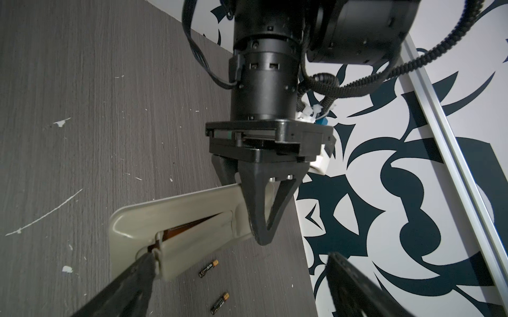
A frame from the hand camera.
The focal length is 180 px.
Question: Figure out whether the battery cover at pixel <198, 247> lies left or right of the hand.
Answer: left

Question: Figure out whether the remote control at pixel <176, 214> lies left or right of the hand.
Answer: left

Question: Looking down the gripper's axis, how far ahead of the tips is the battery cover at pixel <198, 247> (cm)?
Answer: 2.3

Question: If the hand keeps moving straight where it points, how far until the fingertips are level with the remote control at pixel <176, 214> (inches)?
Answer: 1.1

